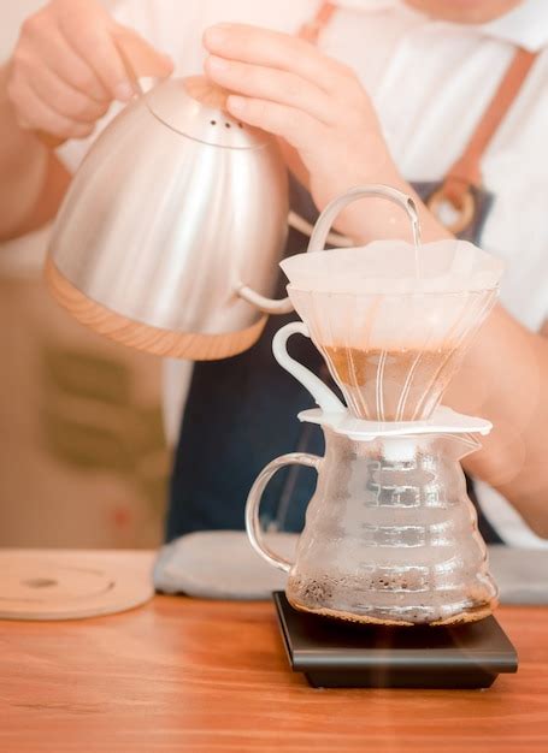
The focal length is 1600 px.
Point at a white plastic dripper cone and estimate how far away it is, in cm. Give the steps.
Position in the image: (394, 319)
Opposite edges: (310, 333), (495, 297)
Span in pixels = √((495 - 310)² + (333 - 297)²) = 188 px
Physical span ≈ 10.3 cm
Depth = focal length × physical span / span in pixels = 1600 × 10.3 / 188 = 87.7 cm
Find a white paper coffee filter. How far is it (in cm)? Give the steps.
Position in the image: (396, 268)
Opposite edges: (283, 268), (502, 266)
Span in pixels = √((502 - 283)² + (268 - 266)²) = 219 px
Physical span ≈ 12.4 cm
Depth = focal length × physical span / span in pixels = 1600 × 12.4 / 219 = 90.6 cm
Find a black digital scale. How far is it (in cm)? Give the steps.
Position in the image: (394, 653)
Opposite edges: (286, 644), (517, 660)
Span in pixels = √((517 - 286)² + (660 - 644)²) = 232 px
Physical span ≈ 12.3 cm
Depth = focal length × physical span / span in pixels = 1600 × 12.3 / 232 = 84.8 cm
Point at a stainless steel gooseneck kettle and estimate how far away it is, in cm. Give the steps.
Position in the image: (174, 226)
Opposite edges: (154, 351), (198, 77)
Span in pixels = √((198 - 154)² + (351 - 77)²) = 278 px
Physical span ≈ 17.2 cm
Depth = focal length × physical span / span in pixels = 1600 × 17.2 / 278 = 99.0 cm
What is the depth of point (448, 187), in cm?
128.9
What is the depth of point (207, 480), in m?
1.388
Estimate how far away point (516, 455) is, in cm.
117.0
